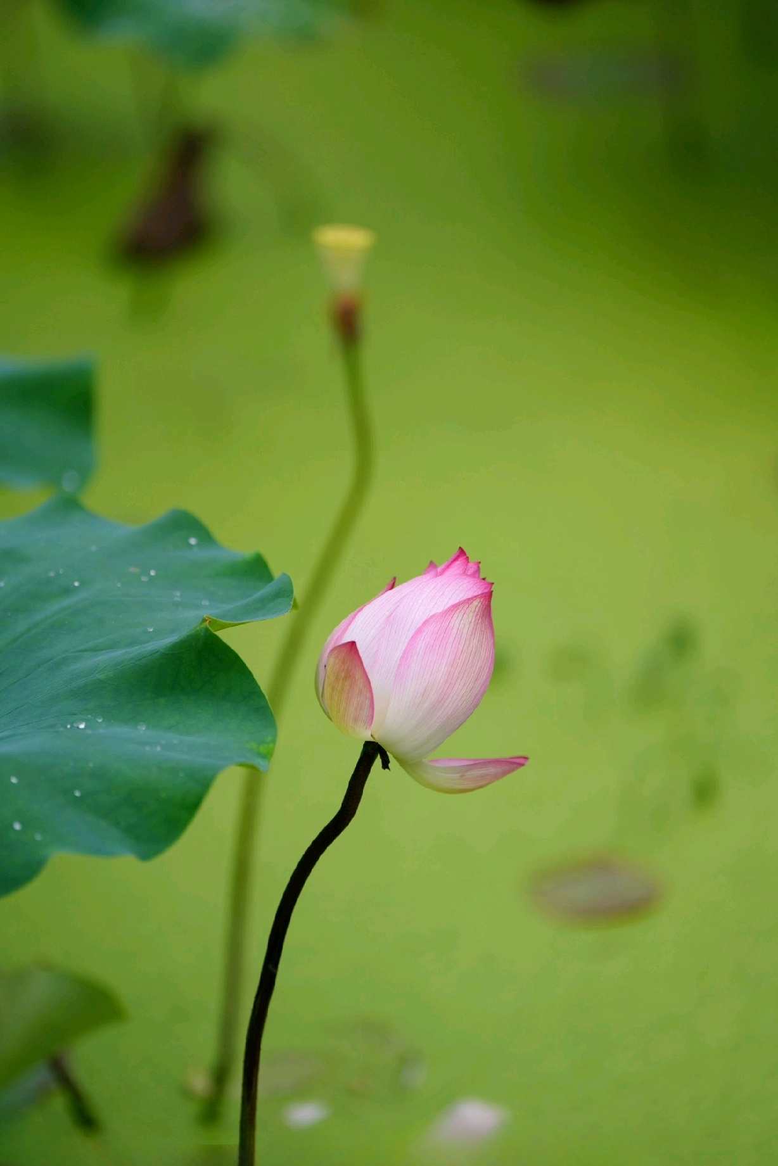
[request] Between the pink petal @ <439, 679> and the floating white debris @ <468, 1123>, what's closest to the camera?
[reply] pink petal
[request] Of the two, the pointed pink petal tip @ <461, 772> and the blurred lily pad @ <595, 891>, which one is farther back?
[reply] blurred lily pad
[request] Give me the width of the pink petal @ <439, 679>, please. In centimeters, please. Digits only.
[reply] 4.3
[request] How much distance separates the camera from the lotus flower @ <417, 672>, in centimeters? Digits only.
[reply] 78.1
[request] longest dimension the pink petal @ <439, 679>
In centimeters, please. Digits only.
[reply] 8.9
[request] open gripper how much for the lotus flower @ <417, 672>, in centimeters? Digits only.
[reply] 8.2
[request] real length of the blurred lily pad @ <595, 891>, in centimeters? Digits only.
[reply] 10.1
